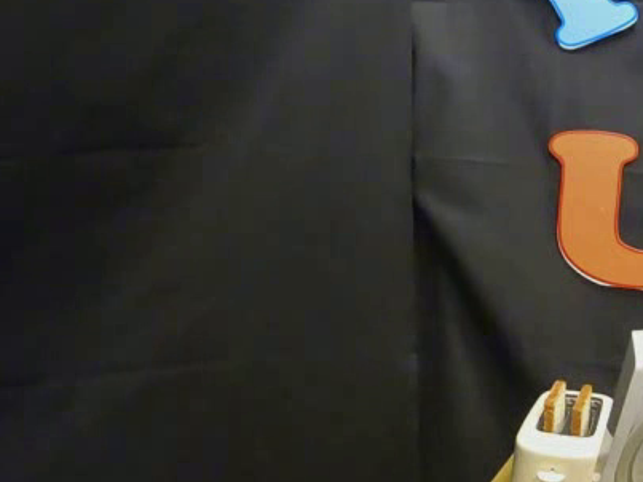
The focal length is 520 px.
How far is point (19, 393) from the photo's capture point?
0.51 meters

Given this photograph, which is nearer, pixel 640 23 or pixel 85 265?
pixel 85 265

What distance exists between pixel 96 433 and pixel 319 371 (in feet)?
1.20

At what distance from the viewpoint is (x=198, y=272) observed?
0.65 metres

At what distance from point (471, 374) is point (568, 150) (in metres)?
0.50

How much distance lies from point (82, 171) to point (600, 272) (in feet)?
2.57

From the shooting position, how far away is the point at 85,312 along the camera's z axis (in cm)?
56.0

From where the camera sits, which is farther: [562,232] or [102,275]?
[562,232]

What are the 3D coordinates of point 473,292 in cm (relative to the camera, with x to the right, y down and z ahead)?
(26.9, 10.5, 87.5)

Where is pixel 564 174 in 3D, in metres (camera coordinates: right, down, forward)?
(0.401, -0.133, 0.778)

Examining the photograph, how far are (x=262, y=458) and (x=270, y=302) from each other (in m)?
0.28

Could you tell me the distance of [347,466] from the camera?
82.1cm

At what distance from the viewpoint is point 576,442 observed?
0.50m

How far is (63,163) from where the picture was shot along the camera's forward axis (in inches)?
20.79

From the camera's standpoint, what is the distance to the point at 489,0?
32.32 inches

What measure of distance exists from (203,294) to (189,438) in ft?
0.74

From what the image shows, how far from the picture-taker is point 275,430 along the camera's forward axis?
72.9cm

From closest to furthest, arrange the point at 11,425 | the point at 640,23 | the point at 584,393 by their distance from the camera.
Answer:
the point at 11,425
the point at 584,393
the point at 640,23

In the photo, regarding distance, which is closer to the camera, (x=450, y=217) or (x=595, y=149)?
(x=595, y=149)

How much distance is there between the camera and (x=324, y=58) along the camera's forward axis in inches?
29.51

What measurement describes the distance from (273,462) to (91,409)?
12.27 inches

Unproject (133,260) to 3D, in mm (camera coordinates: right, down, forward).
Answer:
(-233, 24, 595)

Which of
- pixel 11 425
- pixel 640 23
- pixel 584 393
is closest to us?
pixel 11 425
